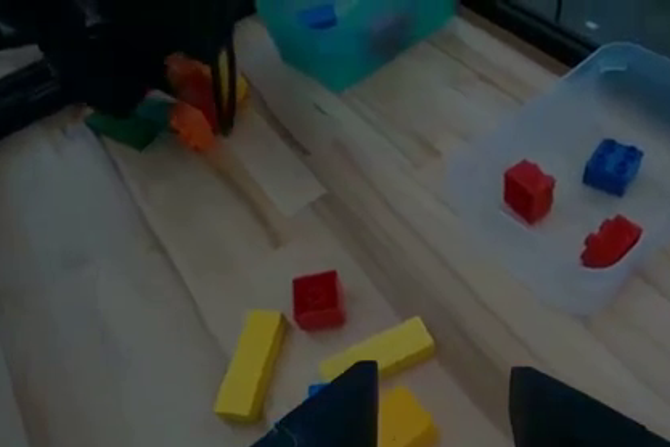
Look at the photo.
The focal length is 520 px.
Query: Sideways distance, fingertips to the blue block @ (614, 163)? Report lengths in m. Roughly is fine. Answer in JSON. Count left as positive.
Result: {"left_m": -0.15}
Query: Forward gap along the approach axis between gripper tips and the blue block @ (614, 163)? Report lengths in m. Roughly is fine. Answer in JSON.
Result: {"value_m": 0.30}
